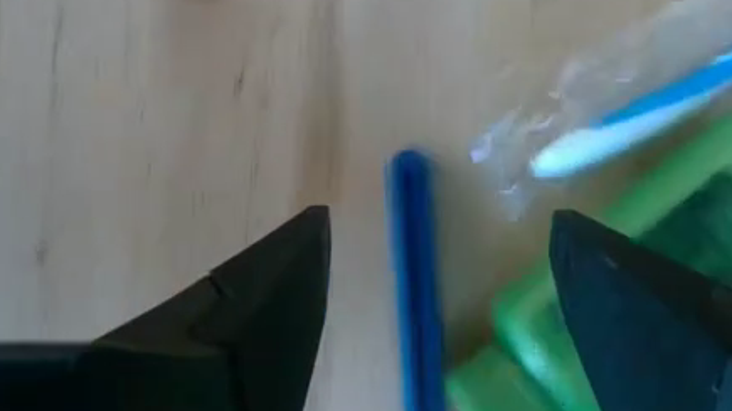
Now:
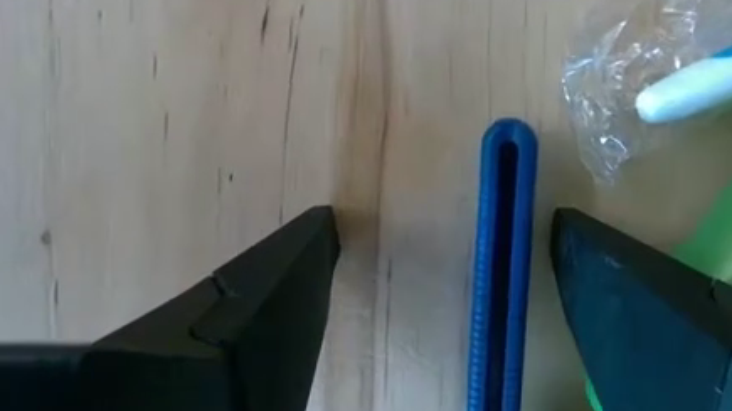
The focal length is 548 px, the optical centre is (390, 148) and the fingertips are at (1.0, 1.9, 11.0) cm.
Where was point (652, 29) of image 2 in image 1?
[546, 105]
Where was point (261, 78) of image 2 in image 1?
[235, 122]
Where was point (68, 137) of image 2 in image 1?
[65, 166]
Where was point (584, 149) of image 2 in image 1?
[492, 194]
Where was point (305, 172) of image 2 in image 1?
[268, 195]
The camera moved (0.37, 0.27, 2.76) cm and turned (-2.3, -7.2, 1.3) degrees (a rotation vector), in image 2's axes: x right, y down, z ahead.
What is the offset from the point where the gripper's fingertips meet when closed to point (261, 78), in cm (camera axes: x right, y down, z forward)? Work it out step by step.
Match in image 1: (235, 122)
Lens distortion: small
Corrected for the turn = (235, 122) rotated by (2.3, 7.2, -1.3) degrees = (306, 104)
Disparity in x = 306 - 261 = 45 px
Pixels from centre = 306 - 390 = -84 px
Depth = (focal length × move right - pixels from centre × move ahead) / disparity = (548 × 0.37 - (-84) × 2.76) / 45 = (202.76 - (-231.84)) / 45 = 434.6 / 45 = 9.7 cm
Right of the camera = (x - centre x) × depth / focal length = (261 - 390) × 9.7 / 548 = -2.3 cm
Down from the camera = (y - centre y) × depth / focal length = (78 - 148) × 9.7 / 548 = -1.2 cm
Offset = (right, down, depth) - fingertips = (-2.3, -1.2, 9.7) - (1.0, 1.9, 11.0) = (-3.3, -3.1, -1.3) cm
Would closing now pinch that exact spot? no
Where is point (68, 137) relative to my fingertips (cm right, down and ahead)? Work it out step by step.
Match in image 1: (65, 166)
Lens distortion: small
Corrected for the turn = (65, 166) rotated by (2.3, 7.2, -1.3) degrees = (152, 150)
Disparity in x = 152 - 68 = 84 px
Pixels from centre = 152 - 390 = -238 px
Depth = (focal length × move right - pixels from centre × move ahead) / disparity = (548 × 0.37 - (-238) × 2.76) / 84 = (202.76 - (-656.88)) / 84 = 859.64 / 84 = 10.2 cm
Right of the camera = (x - centre x) × depth / focal length = (68 - 390) × 10.2 / 548 = -6.0 cm
Down from the camera = (y - centre y) × depth / focal length = (137 - 148) × 10.2 / 548 = -0.2 cm
Offset = (right, down, depth) - fingertips = (-6.0, -0.2, 10.2) - (1.0, 1.9, 11.0) = (-7.0, -2.1, -0.8) cm
Would closing now pinch that exact spot? no
